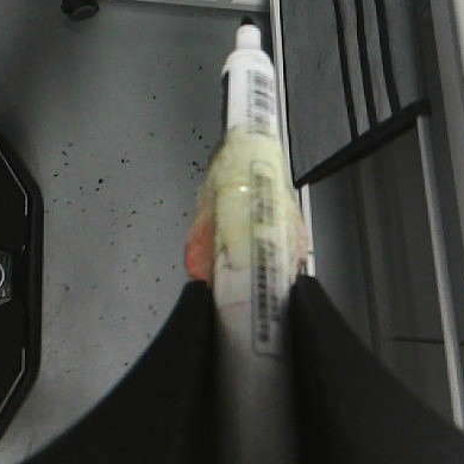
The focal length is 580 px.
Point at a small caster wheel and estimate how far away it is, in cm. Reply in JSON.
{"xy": [77, 6], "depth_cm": 110.4}
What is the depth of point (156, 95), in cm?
112.8
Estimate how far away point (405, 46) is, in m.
0.46
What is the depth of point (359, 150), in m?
0.54
